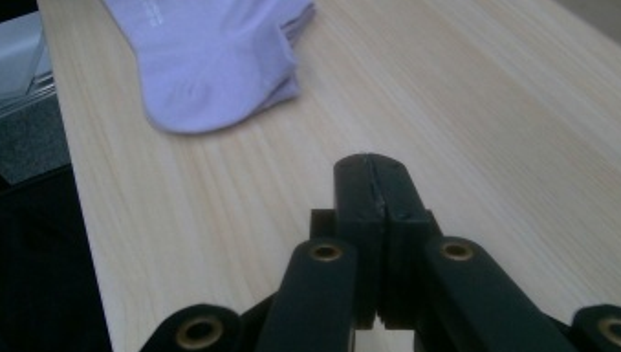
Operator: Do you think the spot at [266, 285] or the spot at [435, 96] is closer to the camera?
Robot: The spot at [266, 285]
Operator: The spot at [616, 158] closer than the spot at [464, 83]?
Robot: Yes
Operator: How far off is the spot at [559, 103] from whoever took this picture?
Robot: 16.5 centimetres
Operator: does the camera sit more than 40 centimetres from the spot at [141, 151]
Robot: No
